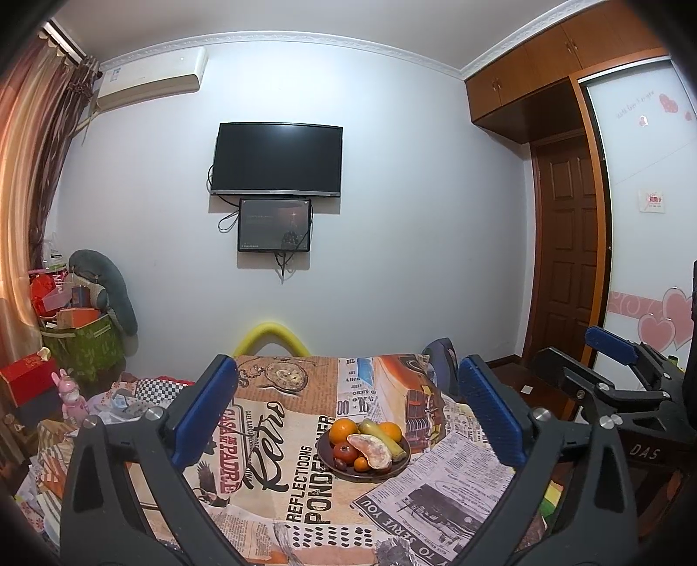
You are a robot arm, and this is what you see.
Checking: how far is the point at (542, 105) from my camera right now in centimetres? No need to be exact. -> 113 cm.
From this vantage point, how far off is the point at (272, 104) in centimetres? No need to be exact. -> 134 cm.
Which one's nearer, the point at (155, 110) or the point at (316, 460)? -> The point at (316, 460).
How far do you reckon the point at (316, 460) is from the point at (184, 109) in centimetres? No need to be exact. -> 188 cm.
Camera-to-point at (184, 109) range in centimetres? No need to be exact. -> 118 cm.
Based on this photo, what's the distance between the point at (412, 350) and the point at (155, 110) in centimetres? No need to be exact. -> 241 cm.
